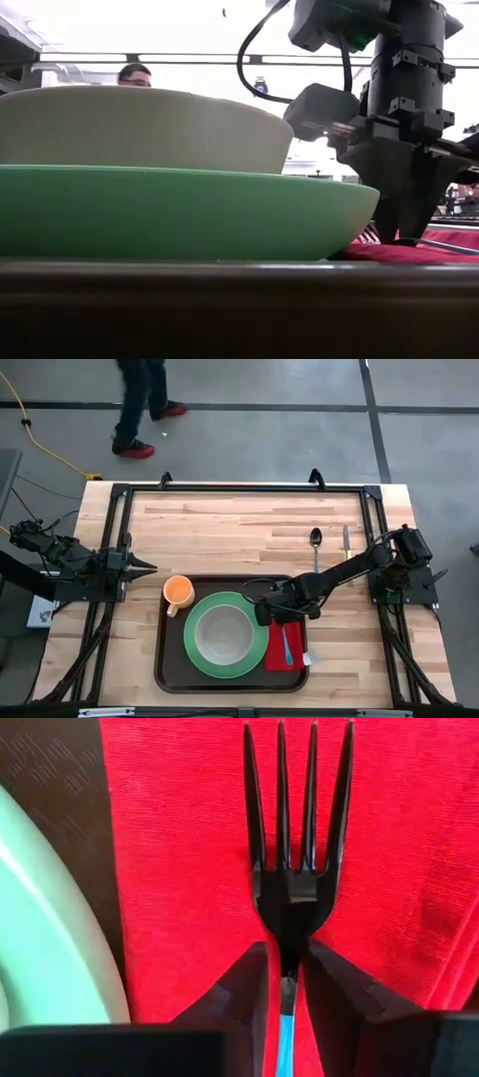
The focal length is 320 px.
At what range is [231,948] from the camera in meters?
0.112

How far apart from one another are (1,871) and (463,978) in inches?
6.23

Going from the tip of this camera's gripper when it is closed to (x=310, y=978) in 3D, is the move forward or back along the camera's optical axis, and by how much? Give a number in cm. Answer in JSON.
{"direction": "back", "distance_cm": 1.8}

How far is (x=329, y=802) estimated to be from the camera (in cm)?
8.2

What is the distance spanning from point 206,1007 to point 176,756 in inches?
2.55

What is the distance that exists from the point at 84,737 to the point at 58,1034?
0.093 meters

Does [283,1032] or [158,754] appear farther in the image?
[283,1032]

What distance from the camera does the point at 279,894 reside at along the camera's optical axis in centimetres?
9.3

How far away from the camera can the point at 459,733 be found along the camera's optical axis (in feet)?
0.233

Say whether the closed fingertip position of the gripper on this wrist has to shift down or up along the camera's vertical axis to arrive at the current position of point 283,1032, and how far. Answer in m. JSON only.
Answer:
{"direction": "down", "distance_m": 0.029}

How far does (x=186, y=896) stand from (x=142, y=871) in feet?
0.054

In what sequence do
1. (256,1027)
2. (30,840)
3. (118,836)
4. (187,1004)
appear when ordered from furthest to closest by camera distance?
1. (187,1004)
2. (118,836)
3. (30,840)
4. (256,1027)

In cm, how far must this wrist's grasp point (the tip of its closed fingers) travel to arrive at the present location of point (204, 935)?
2.9

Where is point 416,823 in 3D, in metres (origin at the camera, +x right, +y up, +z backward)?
(0.045, 0.019, -0.080)

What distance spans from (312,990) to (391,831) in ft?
0.156

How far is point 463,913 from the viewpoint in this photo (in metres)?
0.084

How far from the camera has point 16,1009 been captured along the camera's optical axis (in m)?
0.150

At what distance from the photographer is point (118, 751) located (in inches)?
3.63

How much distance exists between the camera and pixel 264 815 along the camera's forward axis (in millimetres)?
88

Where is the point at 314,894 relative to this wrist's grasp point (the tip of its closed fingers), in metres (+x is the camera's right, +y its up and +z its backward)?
(0.005, 0.020, 0.017)

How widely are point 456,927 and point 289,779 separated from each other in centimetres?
6.1

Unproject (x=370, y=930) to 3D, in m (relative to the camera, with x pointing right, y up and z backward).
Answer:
(0.040, -0.010, -0.095)

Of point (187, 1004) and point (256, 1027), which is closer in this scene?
point (256, 1027)

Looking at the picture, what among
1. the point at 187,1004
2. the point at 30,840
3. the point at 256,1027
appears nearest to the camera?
the point at 256,1027

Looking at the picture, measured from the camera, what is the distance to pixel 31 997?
147 millimetres

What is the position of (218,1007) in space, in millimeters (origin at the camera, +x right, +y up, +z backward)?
(-4, -21, -62)

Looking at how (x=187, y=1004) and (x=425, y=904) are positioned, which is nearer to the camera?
(x=425, y=904)
